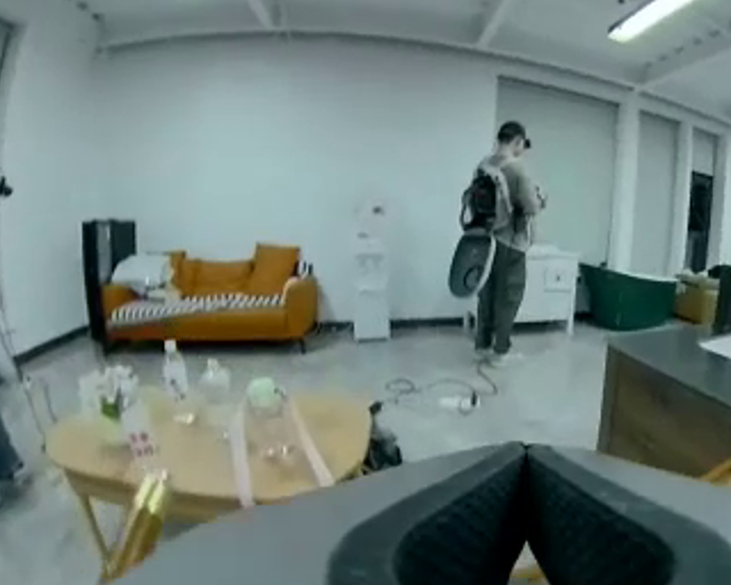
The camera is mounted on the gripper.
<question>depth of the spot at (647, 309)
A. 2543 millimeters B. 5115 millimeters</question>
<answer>A.</answer>
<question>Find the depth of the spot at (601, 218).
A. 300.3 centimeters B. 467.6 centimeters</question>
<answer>A.</answer>
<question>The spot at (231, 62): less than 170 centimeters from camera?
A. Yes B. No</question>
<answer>B.</answer>
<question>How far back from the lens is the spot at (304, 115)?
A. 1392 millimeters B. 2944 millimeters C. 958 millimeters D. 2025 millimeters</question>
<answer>B.</answer>
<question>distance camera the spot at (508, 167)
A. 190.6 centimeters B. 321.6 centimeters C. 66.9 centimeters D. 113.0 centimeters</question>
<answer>A.</answer>
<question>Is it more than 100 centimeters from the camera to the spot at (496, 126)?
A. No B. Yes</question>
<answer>B.</answer>
